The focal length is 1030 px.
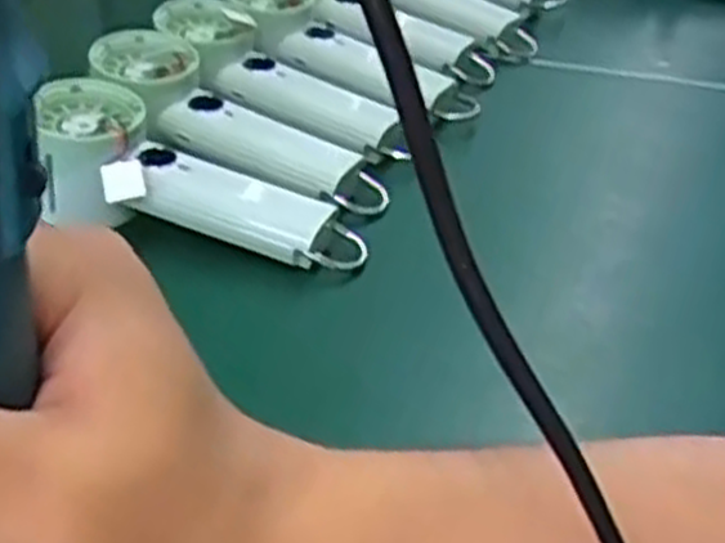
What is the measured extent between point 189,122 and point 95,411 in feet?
1.392

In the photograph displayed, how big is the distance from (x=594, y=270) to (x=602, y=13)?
0.397 metres

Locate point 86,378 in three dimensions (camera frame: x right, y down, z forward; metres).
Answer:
(-0.053, 0.021, 0.197)

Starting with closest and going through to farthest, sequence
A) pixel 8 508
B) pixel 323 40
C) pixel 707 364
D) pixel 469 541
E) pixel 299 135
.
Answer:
pixel 8 508 → pixel 469 541 → pixel 707 364 → pixel 299 135 → pixel 323 40

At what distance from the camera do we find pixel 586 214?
1.866 ft

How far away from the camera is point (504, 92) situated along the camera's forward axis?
2.360 feet

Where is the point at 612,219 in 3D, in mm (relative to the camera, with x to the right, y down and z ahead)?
(138, -29, 567)

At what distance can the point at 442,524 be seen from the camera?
241mm

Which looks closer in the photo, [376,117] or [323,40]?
[376,117]

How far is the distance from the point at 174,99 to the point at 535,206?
8.67 inches

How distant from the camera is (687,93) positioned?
707 mm

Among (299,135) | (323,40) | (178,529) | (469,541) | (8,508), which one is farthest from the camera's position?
(323,40)

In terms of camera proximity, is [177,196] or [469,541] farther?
[177,196]

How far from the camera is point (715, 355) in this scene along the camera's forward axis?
486 mm

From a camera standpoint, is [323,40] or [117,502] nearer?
[117,502]

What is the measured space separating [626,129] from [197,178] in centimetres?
28.4

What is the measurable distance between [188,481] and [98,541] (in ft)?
0.069

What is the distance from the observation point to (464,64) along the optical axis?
0.736 meters

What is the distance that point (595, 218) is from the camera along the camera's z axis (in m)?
0.564

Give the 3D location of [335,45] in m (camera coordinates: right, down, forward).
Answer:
(-0.018, -0.153, 0.695)

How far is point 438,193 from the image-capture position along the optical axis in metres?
0.198

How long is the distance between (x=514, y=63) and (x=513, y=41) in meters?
0.019

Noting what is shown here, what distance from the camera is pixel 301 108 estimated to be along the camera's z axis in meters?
0.636
